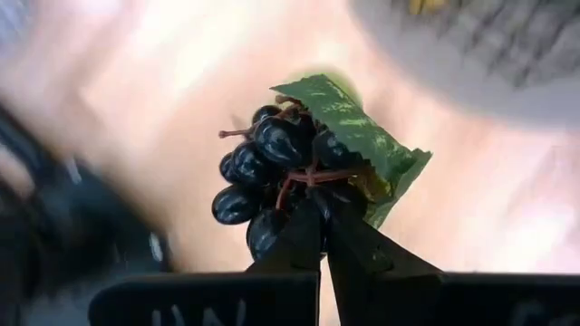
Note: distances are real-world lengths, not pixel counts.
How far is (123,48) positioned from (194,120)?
106 millimetres

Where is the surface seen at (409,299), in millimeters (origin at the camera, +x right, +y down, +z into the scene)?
(17, 19, 41)

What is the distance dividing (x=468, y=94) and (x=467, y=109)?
13mm

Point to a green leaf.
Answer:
(379, 148)

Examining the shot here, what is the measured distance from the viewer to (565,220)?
0.790ft

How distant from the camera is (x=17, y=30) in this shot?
0.978 ft

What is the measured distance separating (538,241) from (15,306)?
389 mm

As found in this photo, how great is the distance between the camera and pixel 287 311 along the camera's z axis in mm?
35

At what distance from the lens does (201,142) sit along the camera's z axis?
0.27 metres

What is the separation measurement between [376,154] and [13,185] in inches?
12.89

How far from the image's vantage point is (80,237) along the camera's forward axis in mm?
233

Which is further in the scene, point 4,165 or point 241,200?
point 4,165

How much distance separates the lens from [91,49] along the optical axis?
0.29 metres

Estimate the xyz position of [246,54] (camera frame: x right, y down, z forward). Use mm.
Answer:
(-43, -103, 275)

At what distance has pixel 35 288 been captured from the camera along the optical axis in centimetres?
19.9

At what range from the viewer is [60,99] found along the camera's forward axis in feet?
0.94

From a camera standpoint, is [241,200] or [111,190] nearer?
[241,200]
